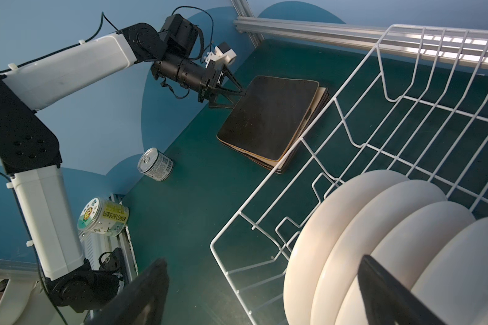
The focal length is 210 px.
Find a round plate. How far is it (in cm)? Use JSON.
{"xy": [329, 220], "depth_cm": 17.7}
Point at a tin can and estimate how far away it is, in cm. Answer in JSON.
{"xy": [155, 165], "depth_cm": 58.6}
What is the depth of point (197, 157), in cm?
59.9
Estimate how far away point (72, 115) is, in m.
0.563
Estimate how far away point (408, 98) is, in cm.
37.2
